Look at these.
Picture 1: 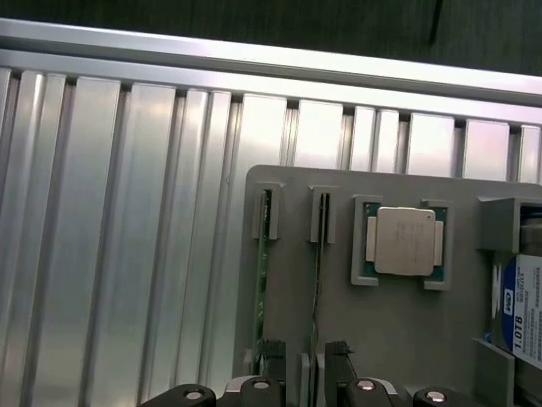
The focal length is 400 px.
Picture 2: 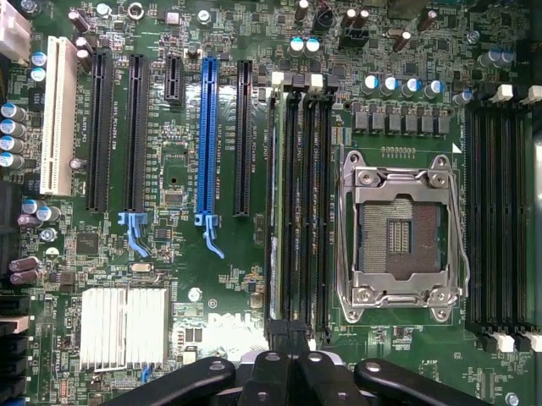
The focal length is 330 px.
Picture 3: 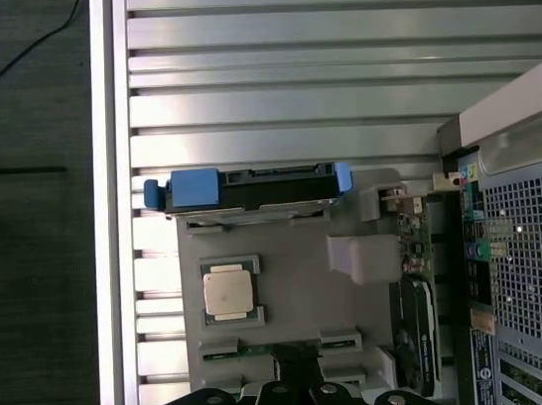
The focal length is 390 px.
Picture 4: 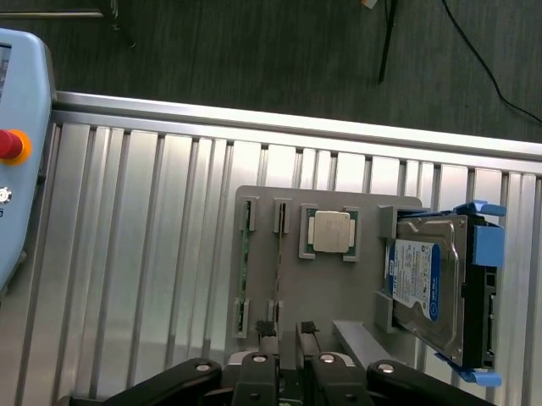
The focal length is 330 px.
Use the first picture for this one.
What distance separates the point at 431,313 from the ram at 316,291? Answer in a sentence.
The estimated distance from the ram at 316,291 to the point at 431,313 is 7.9 cm.

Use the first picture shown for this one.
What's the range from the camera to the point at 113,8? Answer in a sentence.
Along the camera's viewing axis, the point at 113,8 is 115.8 cm out.

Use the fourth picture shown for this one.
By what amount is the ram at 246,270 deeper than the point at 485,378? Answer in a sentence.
From the viewpoint, the ram at 246,270 is farther than the point at 485,378 by approximately 15.5 cm.

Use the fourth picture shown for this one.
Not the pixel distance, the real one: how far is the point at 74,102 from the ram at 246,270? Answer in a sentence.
The point at 74,102 and the ram at 246,270 sit about 27.5 cm from each other.

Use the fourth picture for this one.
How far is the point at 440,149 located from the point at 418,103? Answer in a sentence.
The straight-line distance between the point at 440,149 and the point at 418,103 is 100.0 cm.

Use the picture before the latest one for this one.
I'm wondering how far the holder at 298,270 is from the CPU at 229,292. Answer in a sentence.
The segment joining the CPU at 229,292 and the holder at 298,270 has a length of 6.8 cm.

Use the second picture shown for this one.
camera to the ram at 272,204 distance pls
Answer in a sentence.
The z-distance from the camera to the ram at 272,204 is 19.1 cm.

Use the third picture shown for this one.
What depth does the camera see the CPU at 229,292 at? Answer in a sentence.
Seen from the camera, the CPU at 229,292 lies at a depth of 35.3 cm.

